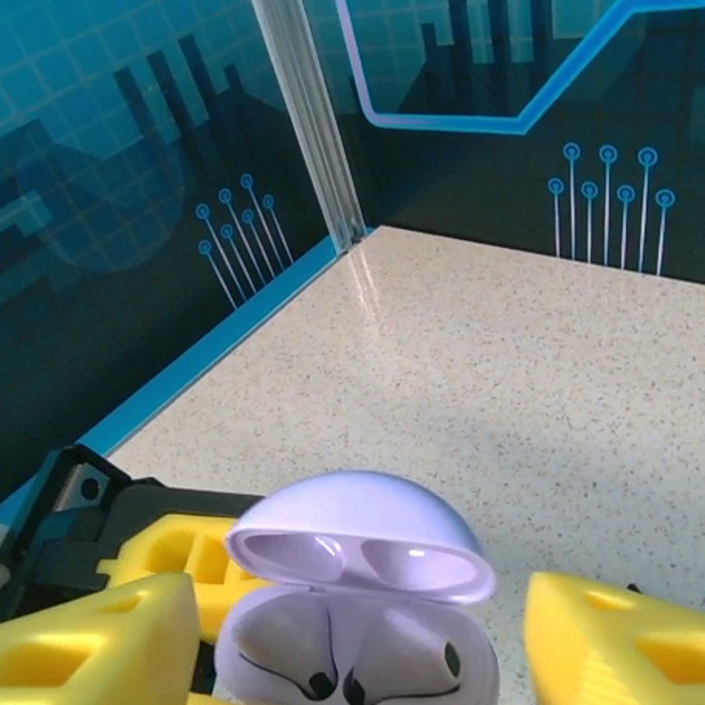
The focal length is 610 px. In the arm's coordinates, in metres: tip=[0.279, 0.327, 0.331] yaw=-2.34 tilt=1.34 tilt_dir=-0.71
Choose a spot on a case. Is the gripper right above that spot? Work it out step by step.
Case: at (364, 682)
Spot straight below the gripper: (376, 635)
Gap right in the image ≈ -0.003 m
Gap up in the image ≈ -0.006 m
Image right, in the arm's axes = (cos(yaw), sin(yaw)) = (cos(-2.34), sin(-2.34)) = (-0.696, -0.718)
Image up, in the arm's axes = (-sin(yaw), cos(yaw)) = (0.718, -0.696)
Move = gap right × image right + gap up × image up = -0.003 × (-0.696, -0.718) + (-0.006) × (0.718, -0.696) = (-0.002, 0.006) m
Goal = tip + move = (0.279, 0.327) + (-0.002, 0.006) = (0.277, 0.333) m
Length of the move = √((-0.002)² + 0.006²) = 0.006 m
Lined up (within 0.02 m)? 0.006 < 0.02, so yes
